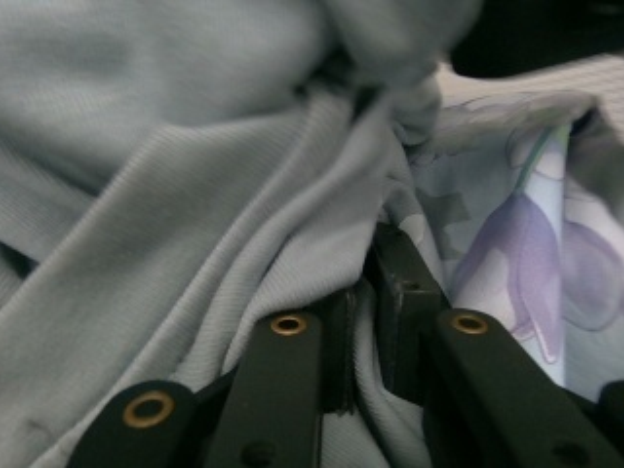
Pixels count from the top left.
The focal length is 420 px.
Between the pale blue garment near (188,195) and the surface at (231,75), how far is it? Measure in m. 0.024
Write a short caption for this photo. Black gripper pinching grey fabric
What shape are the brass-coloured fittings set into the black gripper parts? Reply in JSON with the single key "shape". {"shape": "ring"}
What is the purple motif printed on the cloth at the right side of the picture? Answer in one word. Flower
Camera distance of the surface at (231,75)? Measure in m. 0.078
